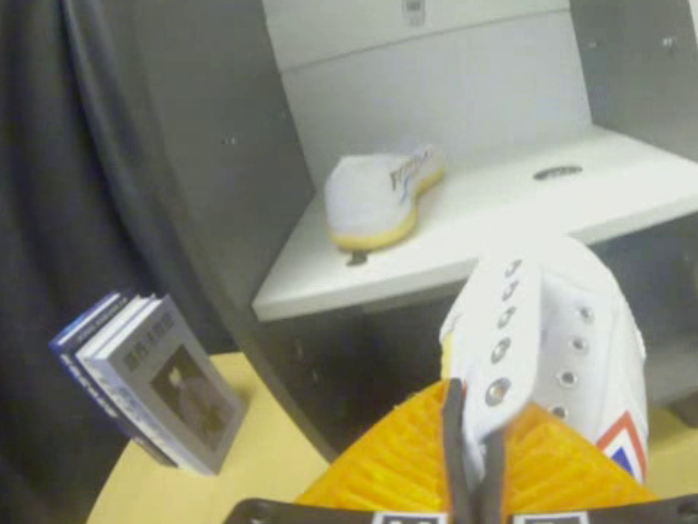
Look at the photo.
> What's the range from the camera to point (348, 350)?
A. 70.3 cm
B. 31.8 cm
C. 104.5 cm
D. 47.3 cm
D
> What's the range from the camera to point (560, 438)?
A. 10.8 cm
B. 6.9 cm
A
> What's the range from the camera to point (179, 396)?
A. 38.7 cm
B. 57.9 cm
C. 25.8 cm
B
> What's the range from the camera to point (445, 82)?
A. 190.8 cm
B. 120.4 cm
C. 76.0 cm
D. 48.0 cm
D
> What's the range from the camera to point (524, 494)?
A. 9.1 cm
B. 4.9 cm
A
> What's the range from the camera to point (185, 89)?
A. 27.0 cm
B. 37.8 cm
A
